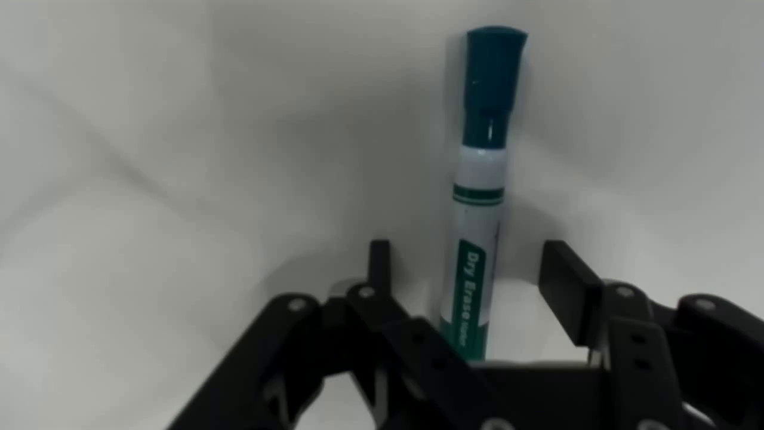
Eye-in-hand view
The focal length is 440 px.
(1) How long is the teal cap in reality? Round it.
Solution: 4 cm
